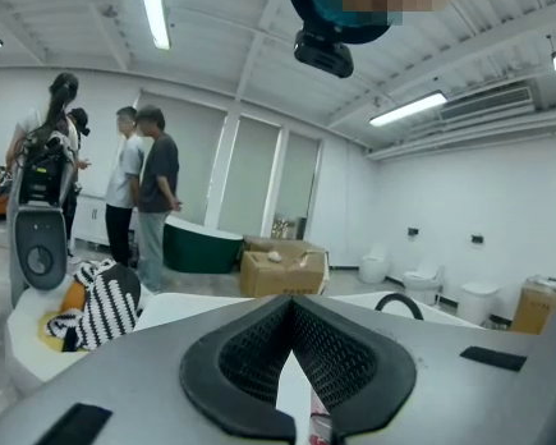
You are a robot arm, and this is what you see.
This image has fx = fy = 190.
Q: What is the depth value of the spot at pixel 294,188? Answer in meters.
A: Roughly 3.42 m
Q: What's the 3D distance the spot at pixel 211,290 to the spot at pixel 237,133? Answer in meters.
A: Roughly 2.42 m
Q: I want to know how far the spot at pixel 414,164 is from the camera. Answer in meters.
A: Roughly 3.04 m
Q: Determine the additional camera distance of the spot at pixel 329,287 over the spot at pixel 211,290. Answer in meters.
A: Roughly 0.72 m
